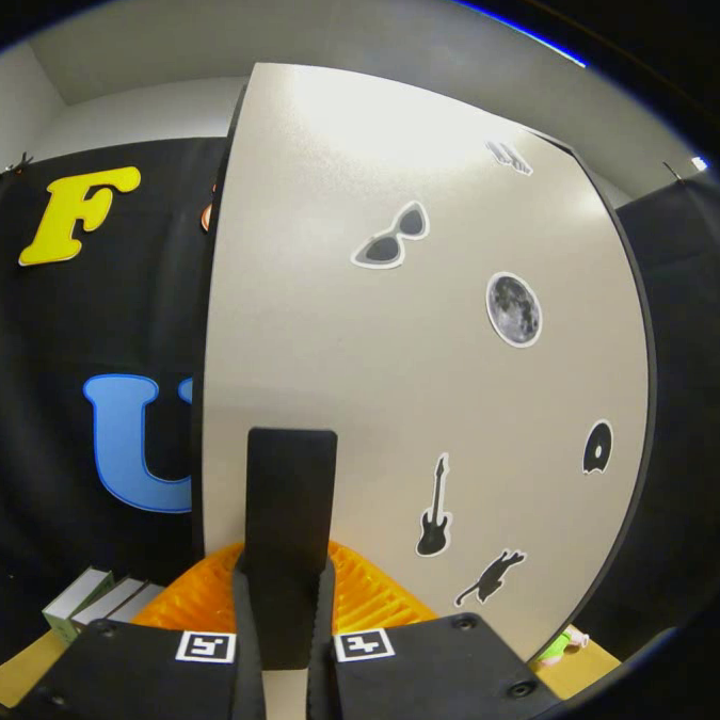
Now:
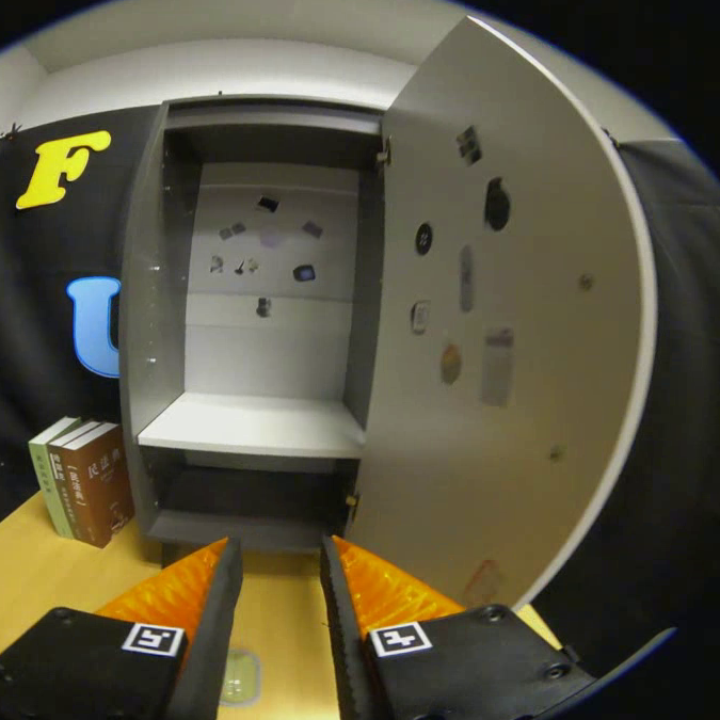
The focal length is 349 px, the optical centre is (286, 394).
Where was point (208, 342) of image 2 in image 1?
hidden
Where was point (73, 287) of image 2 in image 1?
[91, 385]
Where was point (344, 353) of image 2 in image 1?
hidden
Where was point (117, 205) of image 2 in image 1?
[151, 267]
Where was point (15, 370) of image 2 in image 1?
[19, 470]
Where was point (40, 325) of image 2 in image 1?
[49, 428]
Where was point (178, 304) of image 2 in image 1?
hidden
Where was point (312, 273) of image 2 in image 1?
hidden
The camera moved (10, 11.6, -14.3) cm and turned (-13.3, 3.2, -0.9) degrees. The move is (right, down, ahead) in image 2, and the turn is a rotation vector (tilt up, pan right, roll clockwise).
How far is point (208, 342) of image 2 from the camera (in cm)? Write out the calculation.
In image 1: hidden, so can't triangulate
Depth by eye ≈ 71.9 cm
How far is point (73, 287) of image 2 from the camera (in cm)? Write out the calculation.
In image 1: (91, 385)
Lens distortion: too large to triangulate
Depth by eye ≈ 69.0 cm
